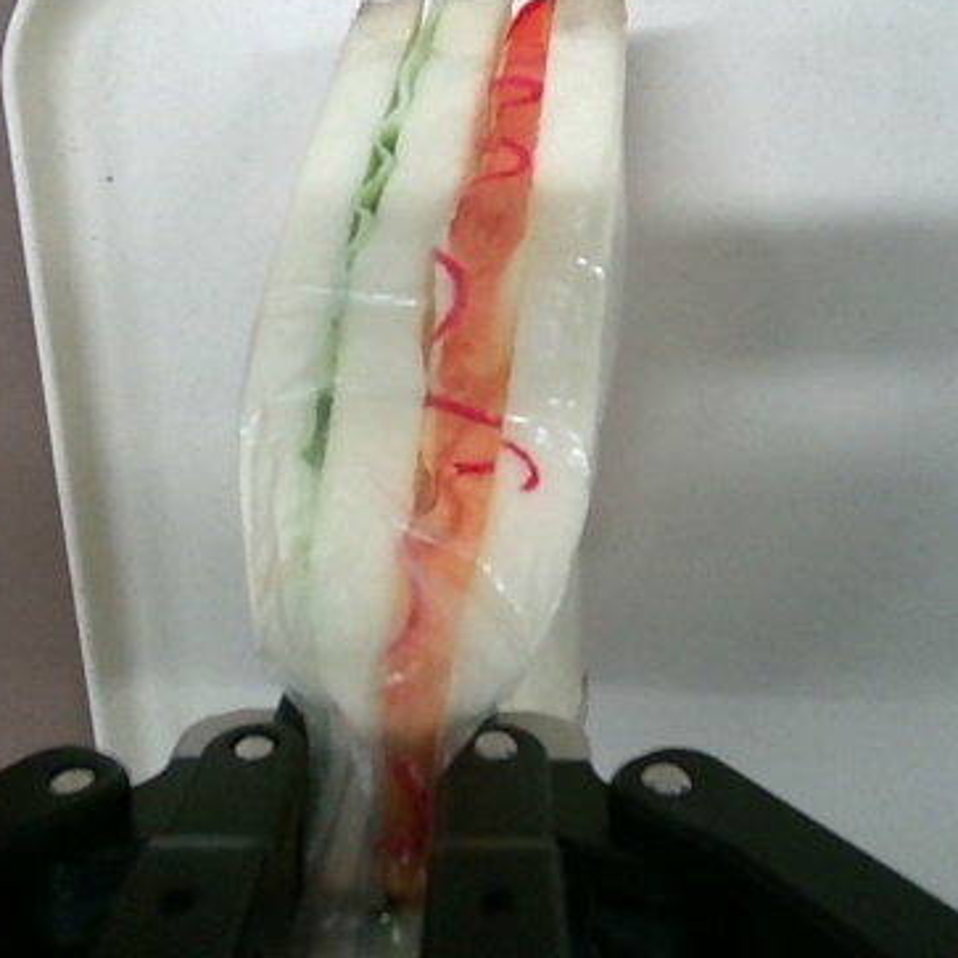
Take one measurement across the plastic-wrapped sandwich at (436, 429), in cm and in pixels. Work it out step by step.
Real size ≈ 4.6 cm
Endpoints: (246, 406), (592, 448)
Apparent size = √((592 - 246)² + (448 - 406)²) = 349 px
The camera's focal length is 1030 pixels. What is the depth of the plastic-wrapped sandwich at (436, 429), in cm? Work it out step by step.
Distance from the camera = focal length · real size / apparent size = 1030 · 4.6 / 349 = 13.6 cm
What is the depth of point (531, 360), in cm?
13.5
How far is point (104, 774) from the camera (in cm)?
11.3
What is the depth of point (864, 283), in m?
0.216
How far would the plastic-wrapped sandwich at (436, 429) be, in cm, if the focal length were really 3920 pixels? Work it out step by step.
Distance from the camera = focal length · real size / apparent size = 3920 · 4.6 / 349 = 51.7 cm
